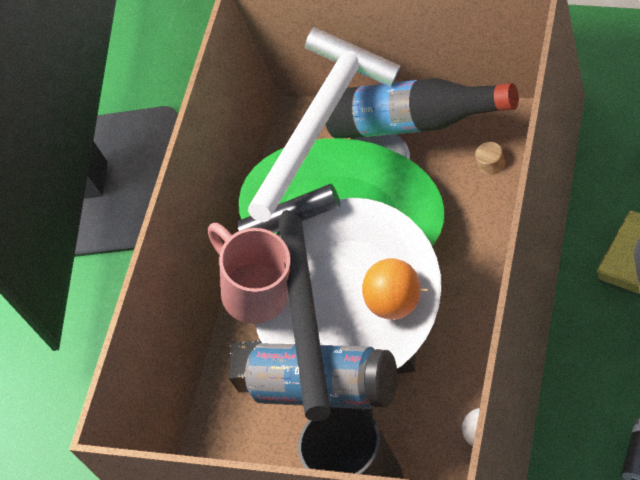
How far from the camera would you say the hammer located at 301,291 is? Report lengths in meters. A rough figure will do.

about 1.4 m

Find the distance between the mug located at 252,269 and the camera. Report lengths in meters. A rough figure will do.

about 1.5 m

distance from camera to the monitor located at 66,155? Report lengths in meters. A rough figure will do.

about 1.7 m

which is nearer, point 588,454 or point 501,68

point 588,454

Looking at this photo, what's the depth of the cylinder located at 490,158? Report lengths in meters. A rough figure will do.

about 1.6 m

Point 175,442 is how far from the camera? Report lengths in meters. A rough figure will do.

about 1.6 m

